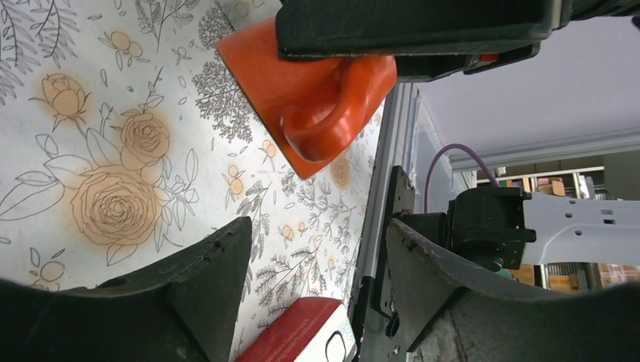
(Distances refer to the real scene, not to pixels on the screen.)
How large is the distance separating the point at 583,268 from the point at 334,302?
12.083 ft

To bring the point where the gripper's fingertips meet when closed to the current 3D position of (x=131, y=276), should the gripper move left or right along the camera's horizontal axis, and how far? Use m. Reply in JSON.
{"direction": "left", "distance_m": 0.045}

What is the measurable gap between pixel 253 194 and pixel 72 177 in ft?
0.369

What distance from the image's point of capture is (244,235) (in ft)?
0.447

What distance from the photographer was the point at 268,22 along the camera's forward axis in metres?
0.111

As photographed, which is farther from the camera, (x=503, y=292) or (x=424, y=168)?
(x=424, y=168)

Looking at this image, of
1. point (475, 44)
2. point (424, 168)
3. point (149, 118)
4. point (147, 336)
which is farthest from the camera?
point (424, 168)

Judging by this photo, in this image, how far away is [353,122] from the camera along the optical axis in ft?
0.335

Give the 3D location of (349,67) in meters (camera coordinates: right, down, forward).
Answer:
(0.009, -0.039, 0.107)

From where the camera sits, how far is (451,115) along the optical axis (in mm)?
644

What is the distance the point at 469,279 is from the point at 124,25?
20.6cm

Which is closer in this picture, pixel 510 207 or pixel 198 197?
pixel 198 197

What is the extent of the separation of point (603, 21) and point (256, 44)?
0.581 metres

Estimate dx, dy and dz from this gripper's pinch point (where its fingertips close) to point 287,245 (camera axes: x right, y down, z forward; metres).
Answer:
(-0.026, 0.031, 0.113)

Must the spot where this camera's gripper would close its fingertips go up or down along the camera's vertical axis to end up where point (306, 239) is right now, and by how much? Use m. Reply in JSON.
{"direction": "down", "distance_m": 0.029}

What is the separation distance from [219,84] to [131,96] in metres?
0.063

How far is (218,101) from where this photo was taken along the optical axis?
22.2 cm

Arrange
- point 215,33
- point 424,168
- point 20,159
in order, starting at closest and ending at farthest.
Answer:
point 20,159 < point 215,33 < point 424,168

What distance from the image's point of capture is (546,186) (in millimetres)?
3677

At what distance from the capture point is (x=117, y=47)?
0.171 meters

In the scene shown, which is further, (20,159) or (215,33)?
(215,33)

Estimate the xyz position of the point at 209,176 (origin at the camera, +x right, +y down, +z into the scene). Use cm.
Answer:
(-7.3, -0.5, 21.0)

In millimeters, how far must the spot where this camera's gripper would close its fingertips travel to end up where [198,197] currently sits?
91

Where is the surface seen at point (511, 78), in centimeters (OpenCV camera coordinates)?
(32.8, -18.3, 55.5)

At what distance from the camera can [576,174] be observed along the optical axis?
139.21 inches

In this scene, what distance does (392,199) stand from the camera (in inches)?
16.57

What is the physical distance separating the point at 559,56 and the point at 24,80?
2.114 ft
